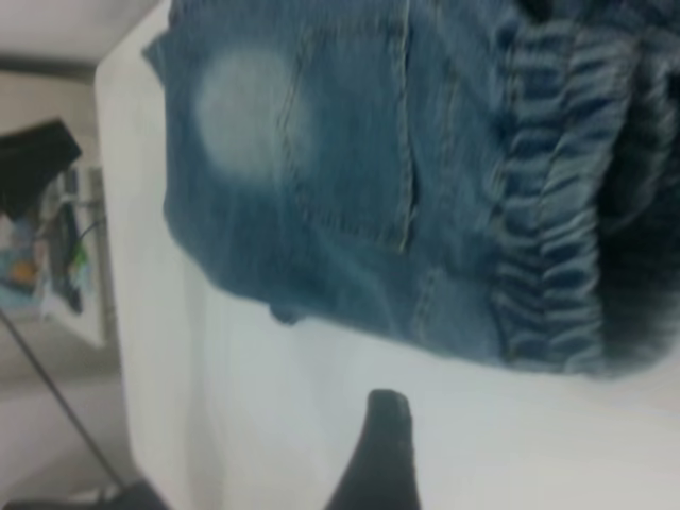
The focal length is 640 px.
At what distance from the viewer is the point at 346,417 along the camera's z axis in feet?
1.476

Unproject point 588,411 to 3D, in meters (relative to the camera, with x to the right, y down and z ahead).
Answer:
(0.109, 0.065, 0.279)

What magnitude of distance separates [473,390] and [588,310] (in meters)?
0.165

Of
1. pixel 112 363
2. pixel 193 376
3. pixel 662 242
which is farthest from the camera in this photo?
pixel 112 363

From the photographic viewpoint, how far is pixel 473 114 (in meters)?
0.252

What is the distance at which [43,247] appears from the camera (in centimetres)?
264.8

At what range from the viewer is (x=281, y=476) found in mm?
551

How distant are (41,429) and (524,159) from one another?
358.2 centimetres

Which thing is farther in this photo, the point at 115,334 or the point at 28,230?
the point at 28,230

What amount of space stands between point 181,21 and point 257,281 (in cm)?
22.8

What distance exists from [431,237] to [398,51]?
0.091 m

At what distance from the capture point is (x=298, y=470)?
0.524 metres

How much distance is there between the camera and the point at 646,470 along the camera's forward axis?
0.847ft

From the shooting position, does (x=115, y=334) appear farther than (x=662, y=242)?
Yes

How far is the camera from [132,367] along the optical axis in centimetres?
97.6

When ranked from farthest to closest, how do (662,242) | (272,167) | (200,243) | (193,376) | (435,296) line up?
(193,376)
(200,243)
(272,167)
(435,296)
(662,242)

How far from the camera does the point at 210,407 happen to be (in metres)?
0.692

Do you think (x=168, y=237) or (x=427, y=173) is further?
(x=168, y=237)

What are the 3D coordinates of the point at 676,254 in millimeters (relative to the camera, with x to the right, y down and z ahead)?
(108, -2, 205)

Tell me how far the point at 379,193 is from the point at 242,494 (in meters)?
0.416

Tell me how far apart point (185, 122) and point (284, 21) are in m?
0.156

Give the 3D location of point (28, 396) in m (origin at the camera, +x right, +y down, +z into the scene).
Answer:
(-1.529, 0.680, 3.267)

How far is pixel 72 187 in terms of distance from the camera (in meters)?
1.985
